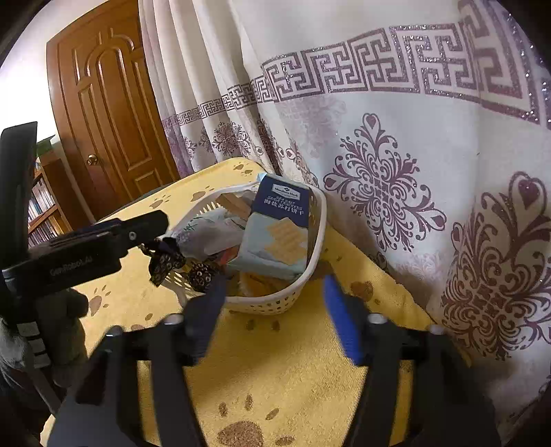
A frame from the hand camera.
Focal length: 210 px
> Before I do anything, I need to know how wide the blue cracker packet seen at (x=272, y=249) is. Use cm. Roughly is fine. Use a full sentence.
The true width of the blue cracker packet seen at (x=272, y=249) is 5 cm.
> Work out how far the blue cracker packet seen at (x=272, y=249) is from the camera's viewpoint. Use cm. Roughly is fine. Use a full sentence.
From the lens, the blue cracker packet seen at (x=272, y=249) is about 16 cm away.
